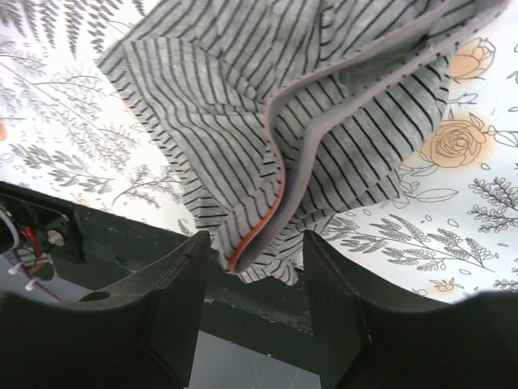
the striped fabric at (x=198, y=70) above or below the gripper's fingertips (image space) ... above
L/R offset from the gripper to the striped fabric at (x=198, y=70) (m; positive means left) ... 0.03
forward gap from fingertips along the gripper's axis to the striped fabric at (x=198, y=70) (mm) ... 68
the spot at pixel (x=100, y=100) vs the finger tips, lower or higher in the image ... higher
